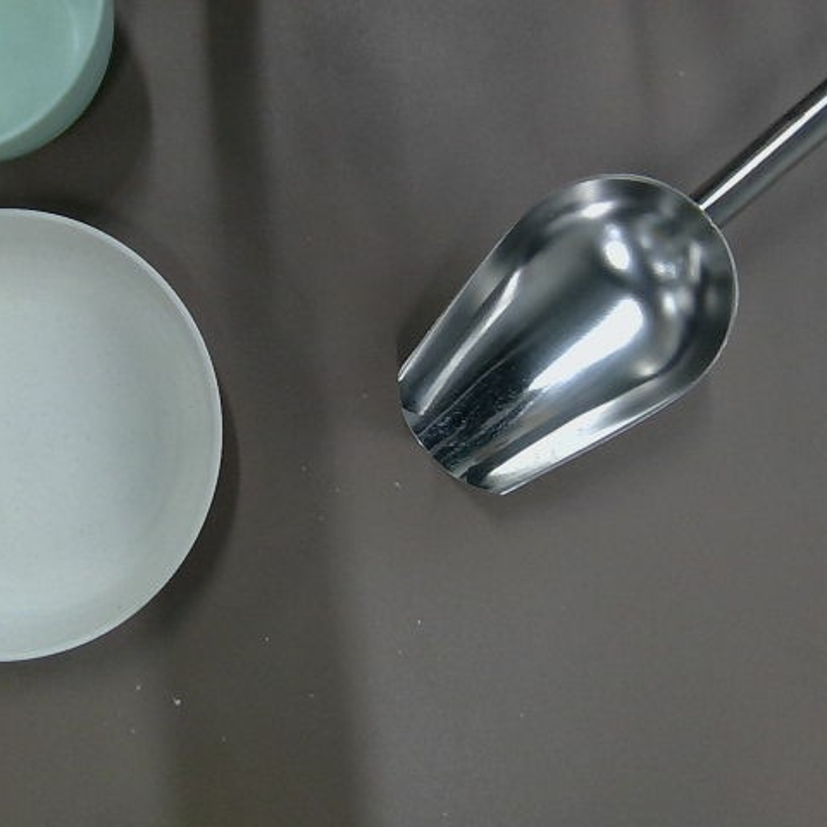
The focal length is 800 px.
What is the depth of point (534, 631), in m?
0.356
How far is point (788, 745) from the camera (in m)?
0.347
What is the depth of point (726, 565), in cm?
35.1
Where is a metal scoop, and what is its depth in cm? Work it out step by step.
Location: (574, 338)
Edge pixels: (619, 175), (723, 345)
Size in the image = sqrt((723 - 619)^2 + (345 - 175)^2) = 199 px
Real size: about 7.9 cm
Distance from the camera = focal length * real size / size in the image = 800 * 7.9 / 199 = 31.8 cm
